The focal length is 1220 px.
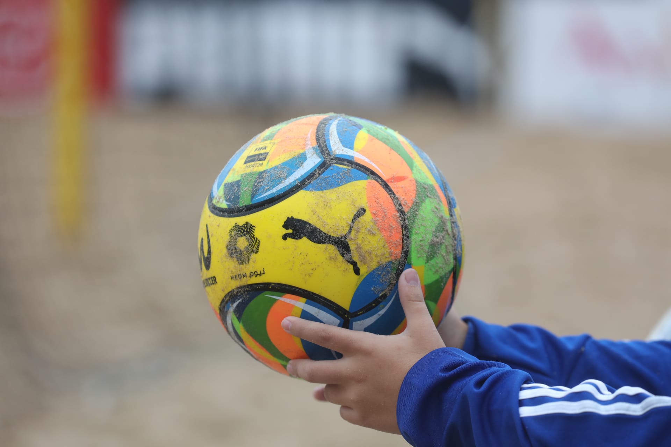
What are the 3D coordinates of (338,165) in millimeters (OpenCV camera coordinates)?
(7, -130, 2736)

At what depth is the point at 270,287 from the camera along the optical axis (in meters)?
2.68

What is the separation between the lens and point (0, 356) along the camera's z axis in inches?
359

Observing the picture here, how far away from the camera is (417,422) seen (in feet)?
7.82

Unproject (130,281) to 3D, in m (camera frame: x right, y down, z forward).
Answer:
(-1.96, 0.56, 11.73)

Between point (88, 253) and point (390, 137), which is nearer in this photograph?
point (390, 137)

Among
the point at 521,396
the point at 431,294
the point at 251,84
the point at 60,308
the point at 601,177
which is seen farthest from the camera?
the point at 251,84

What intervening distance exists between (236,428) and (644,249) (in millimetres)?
7201

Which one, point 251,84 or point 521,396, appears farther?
point 251,84

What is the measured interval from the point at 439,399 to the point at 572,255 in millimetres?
11008

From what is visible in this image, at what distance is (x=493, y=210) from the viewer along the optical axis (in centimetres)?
1510

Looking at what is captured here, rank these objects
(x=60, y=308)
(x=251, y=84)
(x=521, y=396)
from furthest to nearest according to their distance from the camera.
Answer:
(x=251, y=84) > (x=60, y=308) > (x=521, y=396)

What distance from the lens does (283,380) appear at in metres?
8.95

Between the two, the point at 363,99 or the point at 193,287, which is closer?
the point at 193,287

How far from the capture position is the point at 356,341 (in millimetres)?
2510

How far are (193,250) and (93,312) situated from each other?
279 centimetres

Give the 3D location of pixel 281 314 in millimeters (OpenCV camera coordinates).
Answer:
(-119, 200, 2707)

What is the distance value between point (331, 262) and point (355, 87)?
18.9m

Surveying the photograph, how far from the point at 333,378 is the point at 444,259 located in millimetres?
444

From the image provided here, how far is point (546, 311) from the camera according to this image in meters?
11.0

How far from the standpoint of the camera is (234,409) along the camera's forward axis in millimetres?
8000

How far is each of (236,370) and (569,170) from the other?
9.08 metres

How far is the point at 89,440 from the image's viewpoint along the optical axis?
23.6 feet
